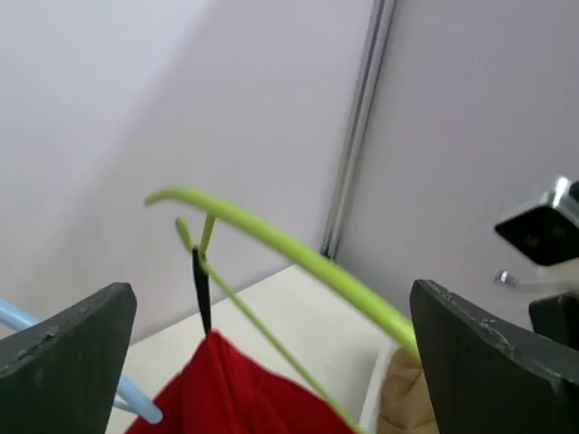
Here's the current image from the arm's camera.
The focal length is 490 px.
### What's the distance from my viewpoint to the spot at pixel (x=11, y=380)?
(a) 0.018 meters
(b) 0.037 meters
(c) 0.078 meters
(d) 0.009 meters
c

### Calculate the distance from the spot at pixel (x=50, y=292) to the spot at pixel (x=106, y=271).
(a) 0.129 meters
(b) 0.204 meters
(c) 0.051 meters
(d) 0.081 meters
d

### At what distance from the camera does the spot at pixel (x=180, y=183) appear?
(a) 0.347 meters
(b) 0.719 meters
b

